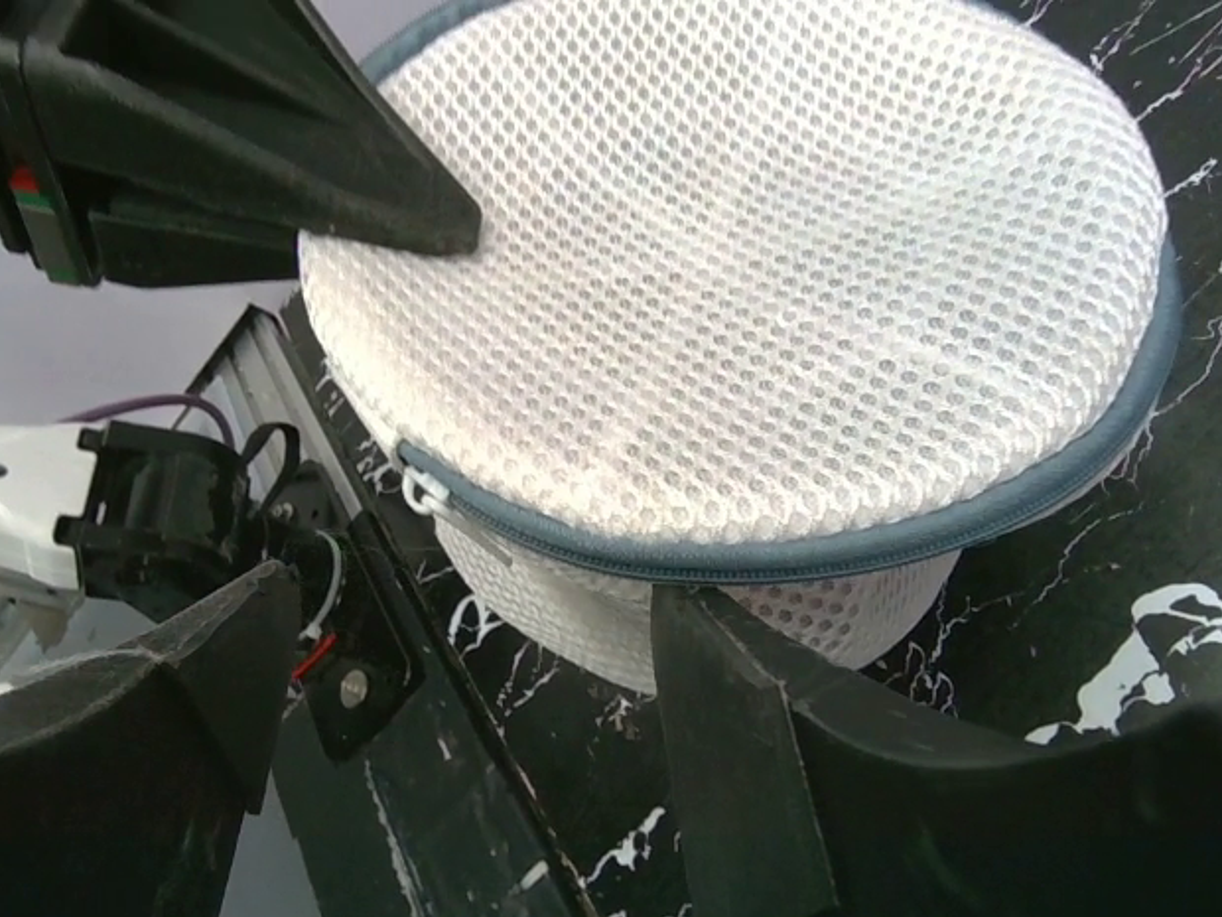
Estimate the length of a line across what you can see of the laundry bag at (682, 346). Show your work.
Real size ≈ 14.2 cm
Edges: (324, 346), (1175, 346)
Size in pixels = 1175 - 324 = 851 px
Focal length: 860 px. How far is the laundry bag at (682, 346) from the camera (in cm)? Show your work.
Depth = focal length · real size / size in pixels = 860 · 14.2 / 851 = 14.4 cm
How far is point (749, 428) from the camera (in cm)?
13.6
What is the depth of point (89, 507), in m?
0.376
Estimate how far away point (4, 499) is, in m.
0.365
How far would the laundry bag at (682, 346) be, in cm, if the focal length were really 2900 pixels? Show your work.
Depth = focal length · real size / size in pixels = 2900 · 14.2 / 851 = 48.4 cm
